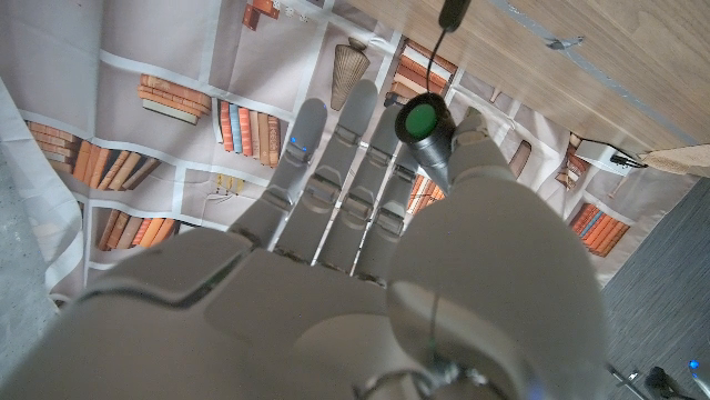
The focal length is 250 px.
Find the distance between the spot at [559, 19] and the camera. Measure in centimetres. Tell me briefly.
Depth: 27.2 centimeters.
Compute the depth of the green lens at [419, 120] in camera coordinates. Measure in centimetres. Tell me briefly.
The depth is 12.3 centimeters.
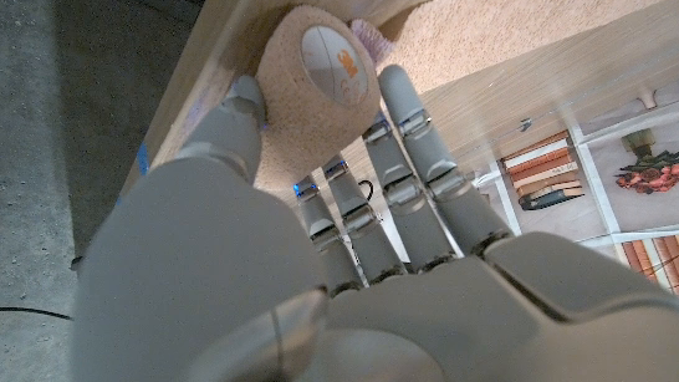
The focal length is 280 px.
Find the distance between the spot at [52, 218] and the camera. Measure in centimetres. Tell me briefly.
Depth: 61.4 centimeters.
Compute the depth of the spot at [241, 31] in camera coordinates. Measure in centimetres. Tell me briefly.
The depth is 12.1 centimeters.
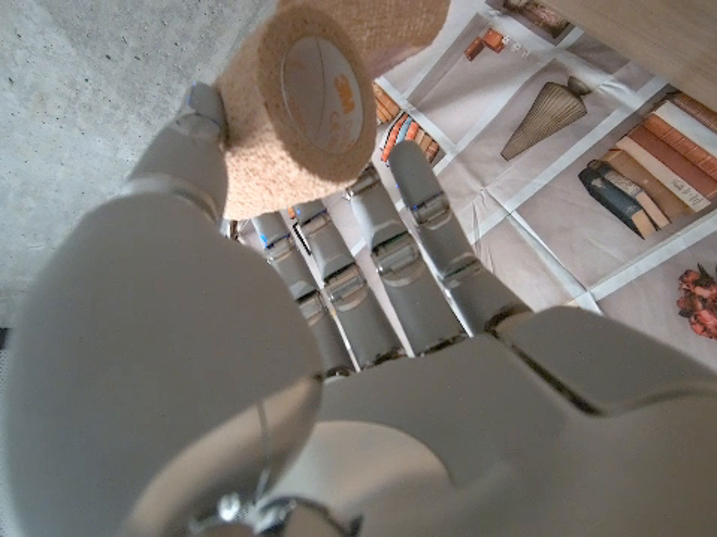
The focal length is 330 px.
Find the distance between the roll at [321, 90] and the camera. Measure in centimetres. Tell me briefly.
Depth: 10.4 centimeters.
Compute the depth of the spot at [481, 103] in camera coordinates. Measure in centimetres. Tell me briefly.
The depth is 63.6 centimeters.
